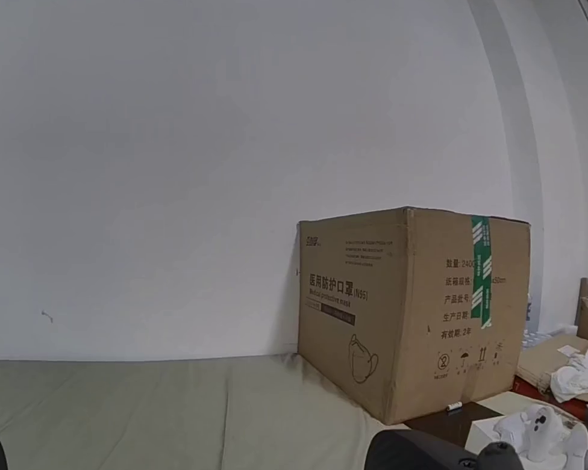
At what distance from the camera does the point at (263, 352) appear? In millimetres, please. Depth: 1237 millimetres.
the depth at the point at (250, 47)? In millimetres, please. Roughly 1257 millimetres.
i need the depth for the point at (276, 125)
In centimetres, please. It's roughly 128.0 centimetres from the lens.
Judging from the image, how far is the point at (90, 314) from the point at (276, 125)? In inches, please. Looks like 38.4 inches.
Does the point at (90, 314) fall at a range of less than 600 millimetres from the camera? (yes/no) no
